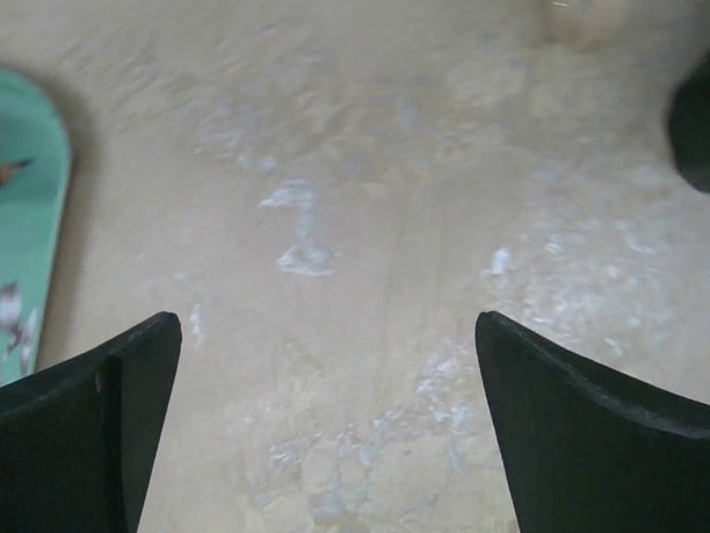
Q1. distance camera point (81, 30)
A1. Roughly 0.285 m

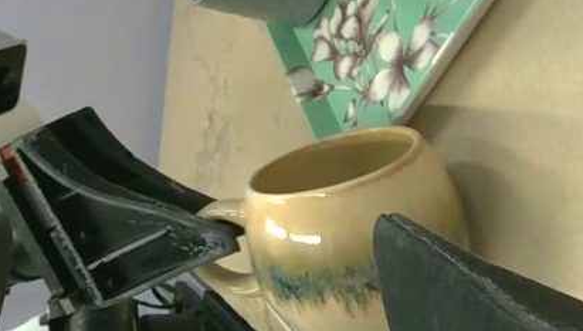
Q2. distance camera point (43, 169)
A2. Roughly 0.304 m

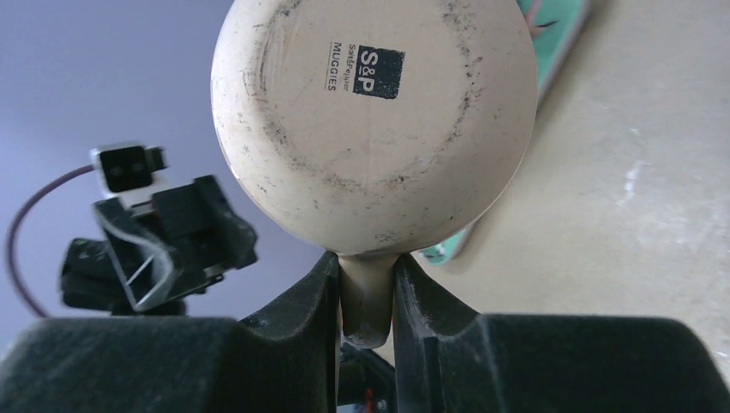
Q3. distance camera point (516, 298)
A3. Roughly 0.321 m

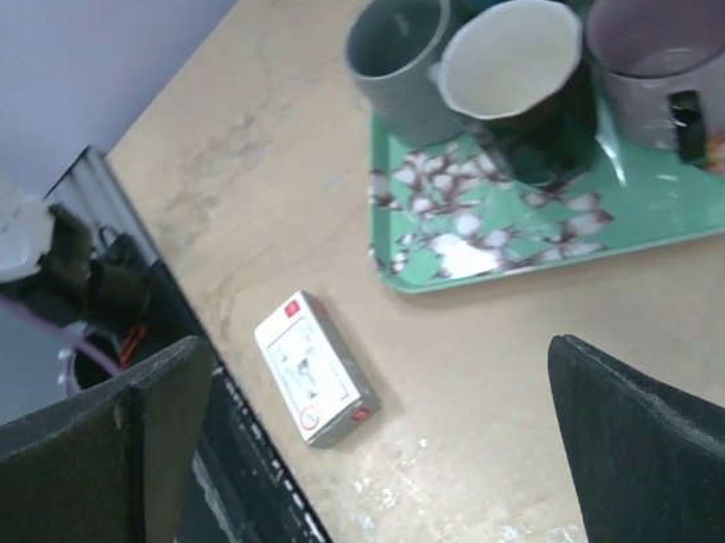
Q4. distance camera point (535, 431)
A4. Roughly 0.360 m

